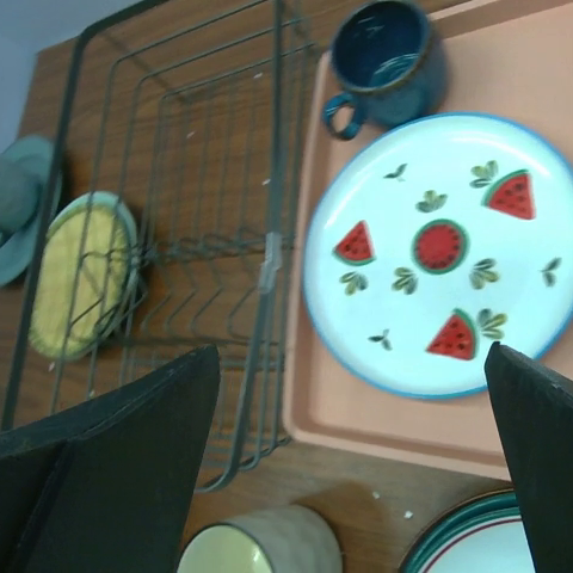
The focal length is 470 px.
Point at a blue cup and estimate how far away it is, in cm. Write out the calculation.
Location: (387, 54)
Endpoints: (337, 77), (441, 48)
Size in the image = sqrt((441 - 337)**2 + (77 - 48)**2) = 108 px
Actual size ~ 7.8 cm
Distance from the camera = focal length * actual size / size in the image = 470 * 7.8 / 108 = 33.9 cm
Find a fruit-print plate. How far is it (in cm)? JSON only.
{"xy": [450, 245], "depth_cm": 33.4}
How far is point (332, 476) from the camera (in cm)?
36.7
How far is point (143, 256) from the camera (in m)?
0.505
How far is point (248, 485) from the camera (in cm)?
39.9
